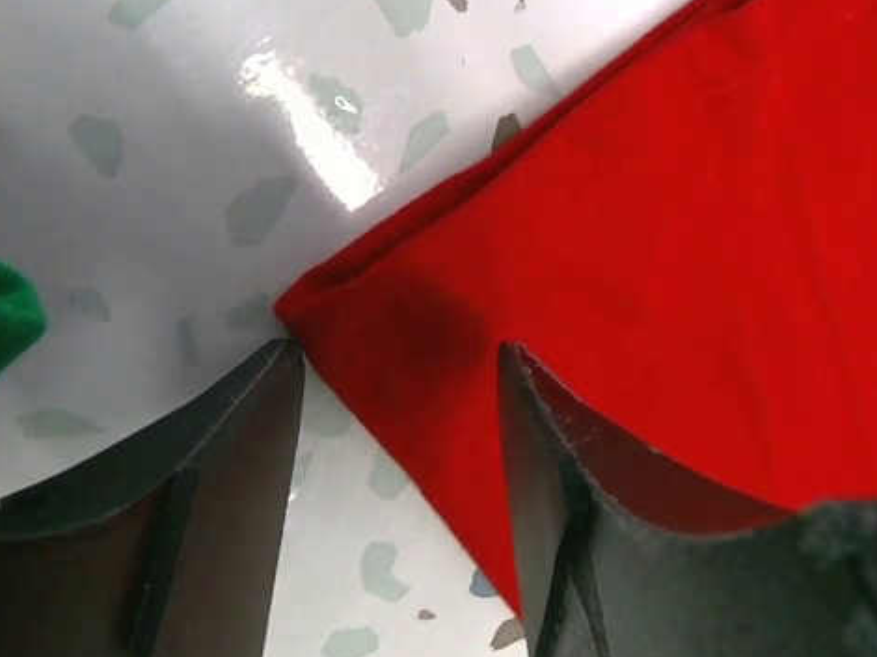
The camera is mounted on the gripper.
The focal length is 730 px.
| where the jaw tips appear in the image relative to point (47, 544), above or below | above |
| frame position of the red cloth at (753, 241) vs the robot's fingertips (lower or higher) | higher |
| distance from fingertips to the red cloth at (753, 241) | 0.104 metres |
